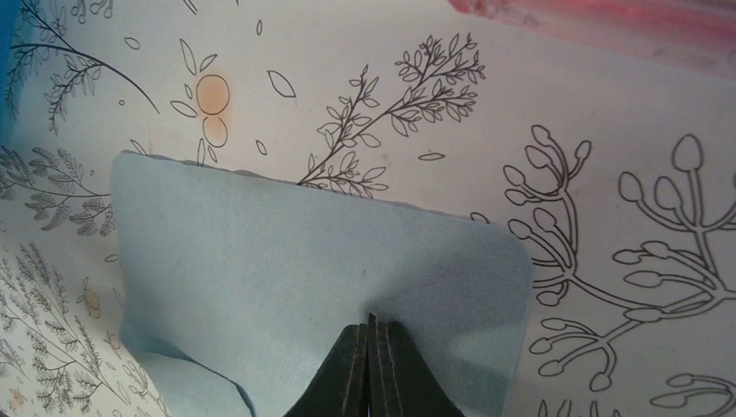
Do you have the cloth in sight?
Yes
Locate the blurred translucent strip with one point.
(600, 21)
